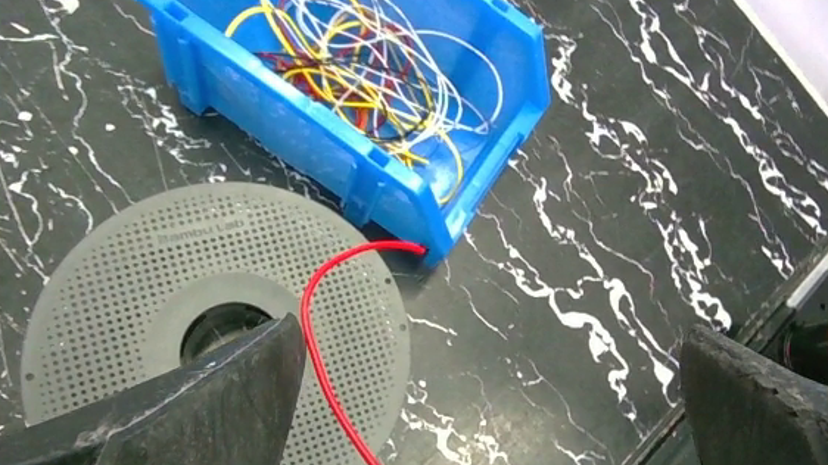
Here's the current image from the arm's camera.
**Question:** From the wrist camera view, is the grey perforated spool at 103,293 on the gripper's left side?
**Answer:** Yes.

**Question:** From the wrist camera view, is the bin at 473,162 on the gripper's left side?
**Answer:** Yes.

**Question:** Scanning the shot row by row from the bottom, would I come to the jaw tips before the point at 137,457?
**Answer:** No.

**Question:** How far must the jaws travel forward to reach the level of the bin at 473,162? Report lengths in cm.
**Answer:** Looks like 28.6 cm.

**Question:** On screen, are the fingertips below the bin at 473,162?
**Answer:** Yes.

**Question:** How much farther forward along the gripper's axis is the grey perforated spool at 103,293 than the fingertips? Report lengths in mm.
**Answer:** 117 mm ahead.

